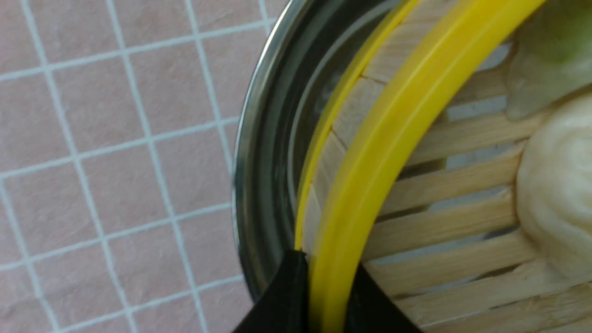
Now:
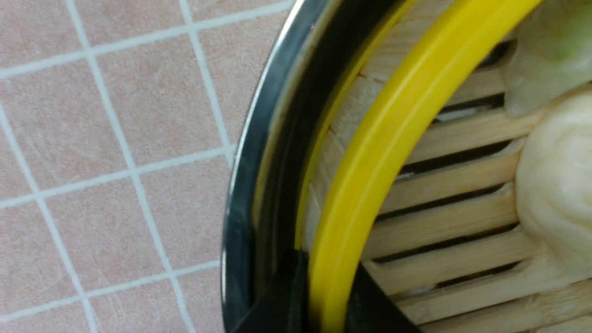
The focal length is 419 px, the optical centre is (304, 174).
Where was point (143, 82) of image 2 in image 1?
[161, 74]
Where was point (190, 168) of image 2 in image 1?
[192, 137]
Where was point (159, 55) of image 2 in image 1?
[173, 55]
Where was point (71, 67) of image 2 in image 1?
[109, 62]
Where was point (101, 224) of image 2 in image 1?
[122, 179]
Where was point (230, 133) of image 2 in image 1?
[221, 111]
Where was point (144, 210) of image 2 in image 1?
[156, 168]
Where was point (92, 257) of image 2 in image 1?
[113, 206]
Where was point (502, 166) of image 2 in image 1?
moved
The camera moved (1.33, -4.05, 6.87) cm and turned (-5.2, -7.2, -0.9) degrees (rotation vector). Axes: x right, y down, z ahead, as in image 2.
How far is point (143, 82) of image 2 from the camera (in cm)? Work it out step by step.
Match in image 1: (161, 74)
Lens distortion: small
Corrected for the turn = (161, 74) rotated by (5.2, 7.2, 0.9) degrees = (217, 35)
Parallax in x = 217 - 143 = 74 px
Pixels from centre = 217 - 304 = -87 px
Depth = (focal length * move right - pixels from centre * move ahead) / parallax = (419 * 1.33 - (-87) * 6.87) / 74 = (557.27 - (-597.69)) / 74 = 1154.96 / 74 = 15.6 cm
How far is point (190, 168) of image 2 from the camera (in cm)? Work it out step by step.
Match in image 1: (192, 137)
Lens distortion: small
Corrected for the turn = (192, 137) rotated by (5.2, 7.2, 0.9) degrees = (247, 98)
Parallax in y = 98 - 168 = -70 px
Pixels from centre = 98 - 174 = -76 px
Depth = (focal length * move down - pixels from centre * move ahead) / parallax = (419 * (-4.05) - (-76) * 6.87) / (-70) = (-1696.95 - (-522.12)) / (-70) = -1174.83 / (-70) = 16.8 cm
